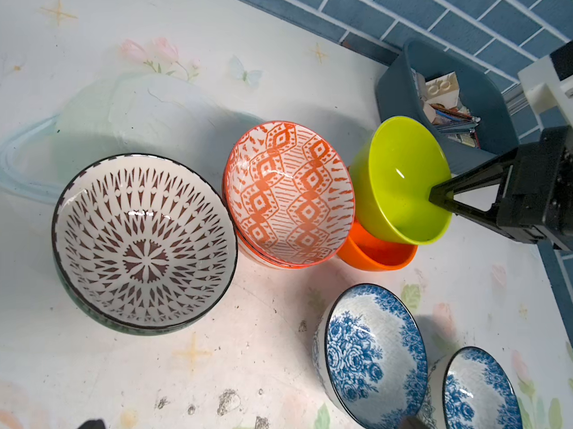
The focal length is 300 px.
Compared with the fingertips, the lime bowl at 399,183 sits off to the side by 157 mm right.
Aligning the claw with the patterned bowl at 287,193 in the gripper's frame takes 37 mm right and 3 mm up.
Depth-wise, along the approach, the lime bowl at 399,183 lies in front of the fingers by 248 mm.
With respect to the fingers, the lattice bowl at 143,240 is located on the left.
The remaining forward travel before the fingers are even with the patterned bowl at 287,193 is 225 mm.
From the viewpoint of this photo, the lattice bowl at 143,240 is 237 mm away.
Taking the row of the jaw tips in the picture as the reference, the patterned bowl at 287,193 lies above it.
